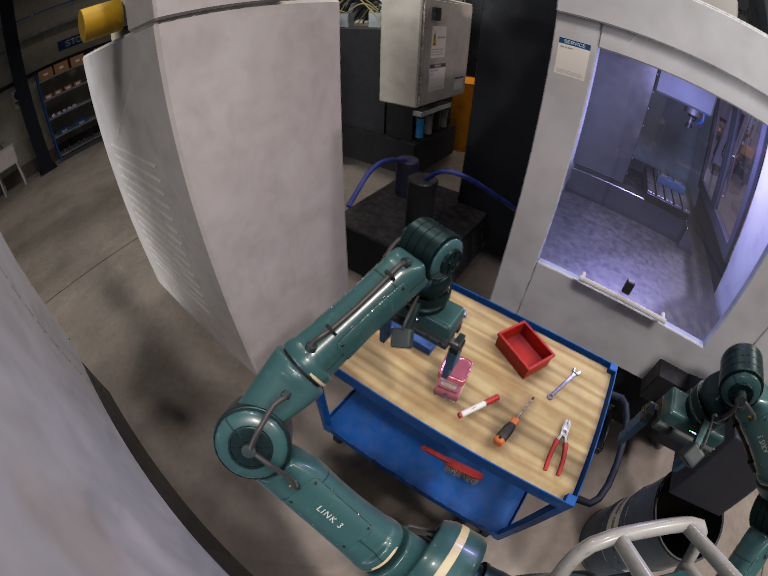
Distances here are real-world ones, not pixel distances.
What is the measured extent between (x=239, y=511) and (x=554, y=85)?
206.9 centimetres

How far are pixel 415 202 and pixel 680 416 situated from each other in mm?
1869

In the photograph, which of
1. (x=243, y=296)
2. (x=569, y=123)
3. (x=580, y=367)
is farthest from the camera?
(x=243, y=296)

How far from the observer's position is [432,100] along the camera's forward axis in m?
2.965

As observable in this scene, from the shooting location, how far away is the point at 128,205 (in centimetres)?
173.5

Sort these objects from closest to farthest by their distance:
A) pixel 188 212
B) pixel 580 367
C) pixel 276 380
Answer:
1. pixel 276 380
2. pixel 580 367
3. pixel 188 212

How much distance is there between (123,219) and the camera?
9.999 ft

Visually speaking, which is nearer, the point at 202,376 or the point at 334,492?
the point at 334,492

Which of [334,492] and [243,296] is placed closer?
[334,492]

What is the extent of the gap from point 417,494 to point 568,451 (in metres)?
0.852

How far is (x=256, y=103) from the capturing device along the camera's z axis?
104.7 cm

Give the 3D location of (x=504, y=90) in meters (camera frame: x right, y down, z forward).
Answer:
(0.715, -1.173, 1.824)

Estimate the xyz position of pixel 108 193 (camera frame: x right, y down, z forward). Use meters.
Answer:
(-3.518, -1.207, 3.523)

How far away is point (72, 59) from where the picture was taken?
12.813 ft

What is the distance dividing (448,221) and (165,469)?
7.316ft

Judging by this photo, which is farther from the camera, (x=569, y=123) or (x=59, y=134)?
(x=59, y=134)

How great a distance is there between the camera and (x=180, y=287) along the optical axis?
182.0 cm

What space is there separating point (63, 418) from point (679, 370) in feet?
6.742

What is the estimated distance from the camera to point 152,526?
590 millimetres

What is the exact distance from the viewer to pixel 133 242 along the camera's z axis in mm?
2749

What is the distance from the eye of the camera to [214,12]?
74.2 cm

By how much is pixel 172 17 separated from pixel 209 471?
182.4 centimetres

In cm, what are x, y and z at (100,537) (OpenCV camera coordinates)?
(-45.4, 40.0, 34.4)
